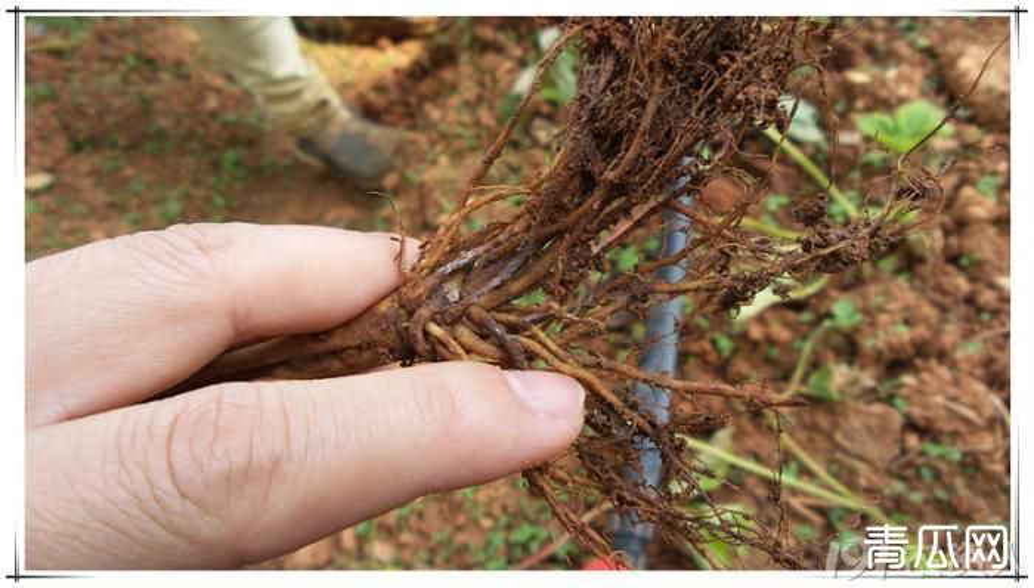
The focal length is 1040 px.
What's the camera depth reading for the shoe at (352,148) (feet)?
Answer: 4.0 ft
